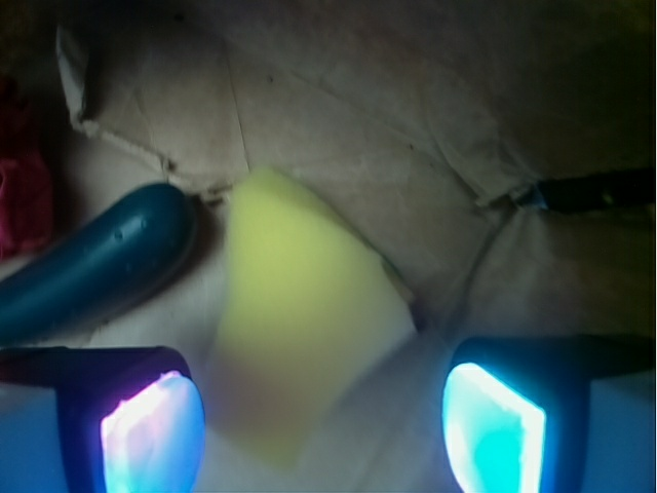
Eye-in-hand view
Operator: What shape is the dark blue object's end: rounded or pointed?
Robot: Rounded
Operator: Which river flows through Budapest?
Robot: The Danube flows through Budapest.
Operator: How far is pixel <370, 351> to pixel <435, 458> (centimetres)? No need to be exact.
Robot: around 6 cm
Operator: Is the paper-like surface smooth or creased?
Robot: It is creased, with several folds and wrinkles.
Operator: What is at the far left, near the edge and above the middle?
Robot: It is a crumpled, dark pink or red object that looks like fabric, partly cut off by the edge.
Operator: Which has the larger distance to the camera, the point at <304, 324> or pixel <435, 458>?
Robot: pixel <435, 458>
Operator: What's the distance from my viewpoint to pixel <370, 351> (centimetres)? No need to be exact.
Robot: around 7 cm
Operator: In this picture, how far from the camera is pixel <82, 231> (centimetres)? No need to be exact.
Robot: around 8 cm
